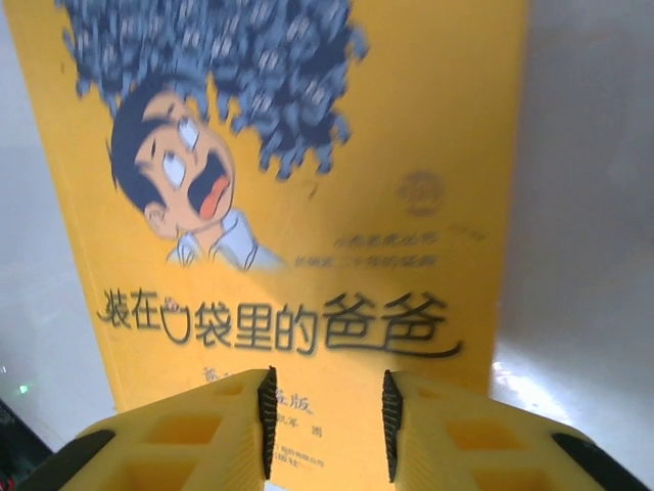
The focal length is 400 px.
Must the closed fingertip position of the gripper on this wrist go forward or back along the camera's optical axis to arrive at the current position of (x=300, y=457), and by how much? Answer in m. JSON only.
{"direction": "forward", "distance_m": 0.028}

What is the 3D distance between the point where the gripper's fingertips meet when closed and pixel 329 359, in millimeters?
12

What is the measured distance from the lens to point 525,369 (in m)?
0.10

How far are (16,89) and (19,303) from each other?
109mm

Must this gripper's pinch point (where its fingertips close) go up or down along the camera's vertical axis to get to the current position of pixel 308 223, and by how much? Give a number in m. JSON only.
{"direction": "up", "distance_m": 0.039}

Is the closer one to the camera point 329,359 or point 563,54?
point 563,54

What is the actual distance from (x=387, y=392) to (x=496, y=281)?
35mm

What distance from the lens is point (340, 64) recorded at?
0.08m

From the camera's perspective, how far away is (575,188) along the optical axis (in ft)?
0.27

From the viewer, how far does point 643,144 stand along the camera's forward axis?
0.07 metres

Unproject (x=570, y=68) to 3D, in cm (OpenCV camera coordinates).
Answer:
(4.7, -3.4, 7.6)

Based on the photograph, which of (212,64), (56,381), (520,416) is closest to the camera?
(520,416)

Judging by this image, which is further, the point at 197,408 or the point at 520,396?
the point at 520,396

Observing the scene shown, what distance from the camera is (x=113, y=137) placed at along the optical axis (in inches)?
4.40

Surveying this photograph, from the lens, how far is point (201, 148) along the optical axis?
0.327 ft

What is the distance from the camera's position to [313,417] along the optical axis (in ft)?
0.37

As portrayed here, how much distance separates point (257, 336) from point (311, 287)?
0.03 m

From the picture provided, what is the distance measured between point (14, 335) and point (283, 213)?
0.671 ft

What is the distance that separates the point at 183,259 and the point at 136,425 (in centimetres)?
5.7

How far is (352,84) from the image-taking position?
80 millimetres

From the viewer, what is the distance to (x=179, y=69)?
0.10 metres

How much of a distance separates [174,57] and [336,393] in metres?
0.09

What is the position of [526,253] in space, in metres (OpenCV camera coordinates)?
(0.045, 0.002, 0.090)

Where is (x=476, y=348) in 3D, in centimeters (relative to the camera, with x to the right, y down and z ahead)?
(3.4, 2.3, 9.0)

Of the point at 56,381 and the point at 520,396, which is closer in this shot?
the point at 520,396

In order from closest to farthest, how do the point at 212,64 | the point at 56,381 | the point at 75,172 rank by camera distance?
the point at 212,64 < the point at 75,172 < the point at 56,381

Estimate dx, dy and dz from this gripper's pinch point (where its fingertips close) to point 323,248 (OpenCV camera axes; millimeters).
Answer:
(-2, -33, 1)
